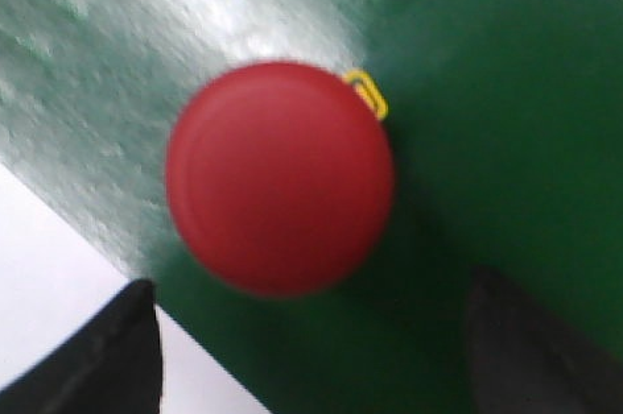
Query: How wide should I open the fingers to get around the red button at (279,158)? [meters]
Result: Edge to edge, the red button at (279,158) spans 0.044 m.
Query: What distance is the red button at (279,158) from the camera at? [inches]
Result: The camera is separated from the red button at (279,158) by 4.8 in.
